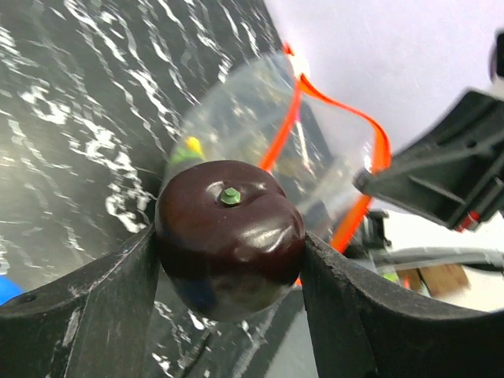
- the dark maroon round fruit camera range (metres): 0.114
- gripper opening for the dark maroon round fruit (metres): 0.053
